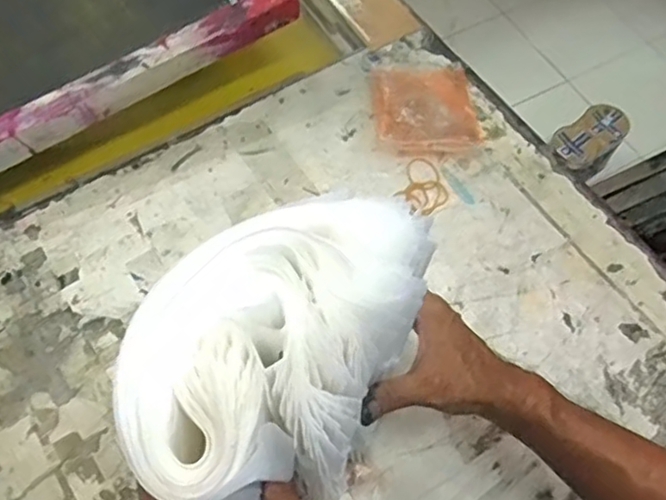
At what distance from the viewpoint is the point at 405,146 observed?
685mm

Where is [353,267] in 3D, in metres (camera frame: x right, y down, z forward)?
(0.011, 0.010, 0.360)

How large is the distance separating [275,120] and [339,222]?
36.8cm

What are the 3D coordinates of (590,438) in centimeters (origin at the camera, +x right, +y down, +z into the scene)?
(17.2, 12.6, 43.3)

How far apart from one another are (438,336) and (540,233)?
0.258 meters

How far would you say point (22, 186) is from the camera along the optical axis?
2.277 ft

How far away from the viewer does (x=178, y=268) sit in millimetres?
354

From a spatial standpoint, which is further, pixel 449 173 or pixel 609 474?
pixel 449 173

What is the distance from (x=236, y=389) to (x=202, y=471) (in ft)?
0.140

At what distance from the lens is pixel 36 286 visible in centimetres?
61.7

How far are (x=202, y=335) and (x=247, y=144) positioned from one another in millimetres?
397

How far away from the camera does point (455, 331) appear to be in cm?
46.5

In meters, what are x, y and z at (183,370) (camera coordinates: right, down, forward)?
(-0.076, 0.061, 0.329)

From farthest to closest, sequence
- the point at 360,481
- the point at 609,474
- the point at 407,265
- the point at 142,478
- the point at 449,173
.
the point at 449,173 > the point at 360,481 > the point at 609,474 > the point at 407,265 > the point at 142,478

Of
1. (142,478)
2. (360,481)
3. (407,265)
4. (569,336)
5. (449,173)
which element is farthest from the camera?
(449,173)

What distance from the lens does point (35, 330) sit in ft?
1.965

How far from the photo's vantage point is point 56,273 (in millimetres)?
624

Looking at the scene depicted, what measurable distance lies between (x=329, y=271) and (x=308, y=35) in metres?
0.524

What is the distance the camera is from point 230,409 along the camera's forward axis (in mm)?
322

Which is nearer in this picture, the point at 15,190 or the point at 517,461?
the point at 517,461

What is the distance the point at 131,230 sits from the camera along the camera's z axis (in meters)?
0.648

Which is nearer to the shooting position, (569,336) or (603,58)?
(569,336)

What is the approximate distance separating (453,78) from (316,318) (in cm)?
46.8
